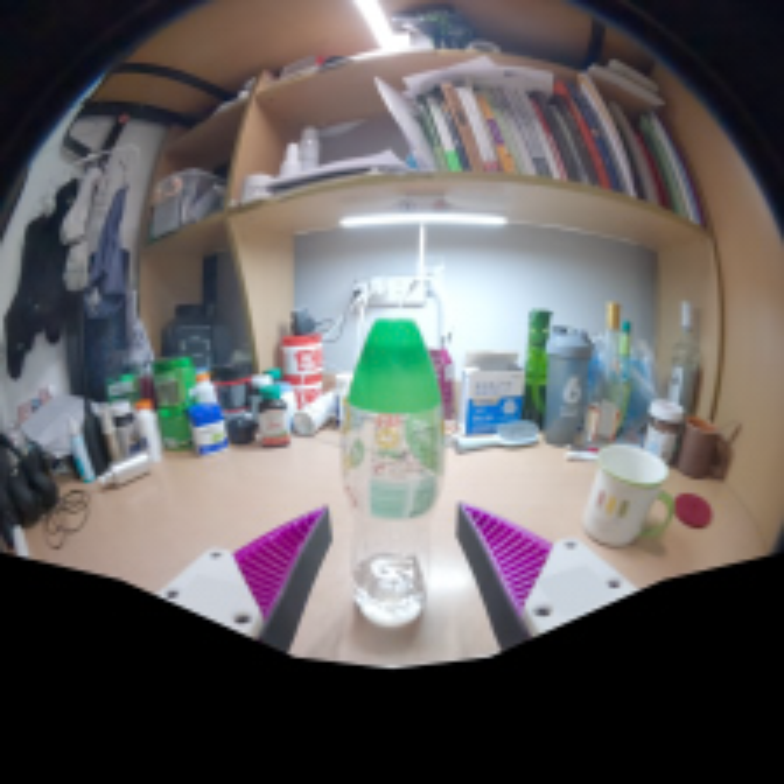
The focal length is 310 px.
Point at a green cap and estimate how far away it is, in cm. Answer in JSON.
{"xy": [393, 372], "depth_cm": 16.1}
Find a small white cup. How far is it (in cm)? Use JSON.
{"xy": [628, 484], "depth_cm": 22.6}
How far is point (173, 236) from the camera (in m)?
0.514
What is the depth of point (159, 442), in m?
0.440
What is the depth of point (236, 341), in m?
0.879
